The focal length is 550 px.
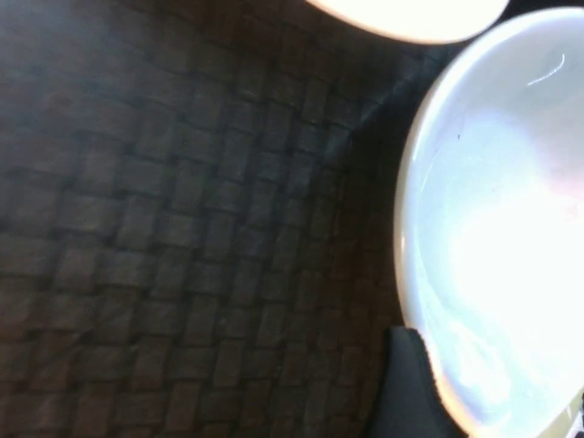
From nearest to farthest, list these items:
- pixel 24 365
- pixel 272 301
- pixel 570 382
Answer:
pixel 24 365, pixel 272 301, pixel 570 382

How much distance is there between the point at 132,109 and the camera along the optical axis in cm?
10.9

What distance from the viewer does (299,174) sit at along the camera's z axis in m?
0.135

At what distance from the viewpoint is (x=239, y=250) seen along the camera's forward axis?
12.7 centimetres

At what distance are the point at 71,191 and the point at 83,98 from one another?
17 millimetres

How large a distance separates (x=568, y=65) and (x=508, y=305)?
75mm

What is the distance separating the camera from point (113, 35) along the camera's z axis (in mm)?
106

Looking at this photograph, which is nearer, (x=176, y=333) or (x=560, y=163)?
(x=176, y=333)

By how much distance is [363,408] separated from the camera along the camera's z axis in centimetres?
15.9

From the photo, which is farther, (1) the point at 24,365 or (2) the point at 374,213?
(2) the point at 374,213

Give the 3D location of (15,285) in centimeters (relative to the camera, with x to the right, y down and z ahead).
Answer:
(-4.9, 1.2, 10.0)

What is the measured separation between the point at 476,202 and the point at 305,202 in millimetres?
62

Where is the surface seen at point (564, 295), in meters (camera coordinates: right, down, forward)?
(0.091, 0.026, 0.181)

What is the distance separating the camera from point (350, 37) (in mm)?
141

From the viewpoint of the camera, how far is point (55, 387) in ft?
0.352

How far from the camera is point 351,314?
0.151 meters

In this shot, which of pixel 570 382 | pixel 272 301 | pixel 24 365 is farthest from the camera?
pixel 570 382

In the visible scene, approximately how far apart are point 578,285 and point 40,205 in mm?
165

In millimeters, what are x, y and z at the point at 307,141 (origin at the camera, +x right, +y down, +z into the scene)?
(4, -19, 136)

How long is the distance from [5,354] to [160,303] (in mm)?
29

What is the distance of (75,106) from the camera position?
0.339 feet
